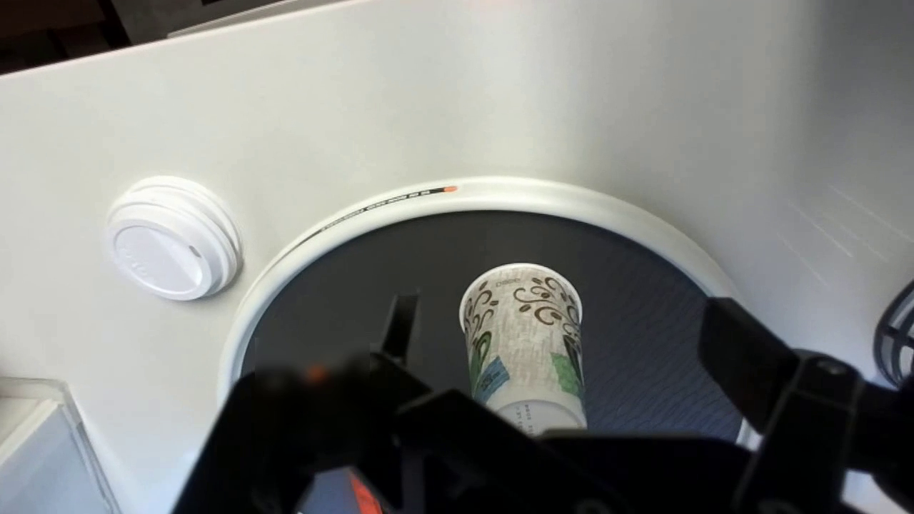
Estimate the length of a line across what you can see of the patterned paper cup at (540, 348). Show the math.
Physical size ≈ 7.0 cm
Edges: (468, 351), (580, 347)
Size in the image = sqrt((580 - 468)^2 + (351 - 347)^2) = 112 px
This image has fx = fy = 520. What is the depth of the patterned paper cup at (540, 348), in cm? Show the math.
Depth = focal length * physical size / size in the image = 520 * 7.0 / 112 = 32.5 cm
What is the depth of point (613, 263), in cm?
36.1
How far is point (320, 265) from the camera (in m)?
0.373
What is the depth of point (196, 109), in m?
0.344
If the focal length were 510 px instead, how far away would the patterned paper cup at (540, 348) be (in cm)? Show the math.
Depth = focal length * physical size / size in the image = 510 * 7.0 / 112 = 31.9 cm
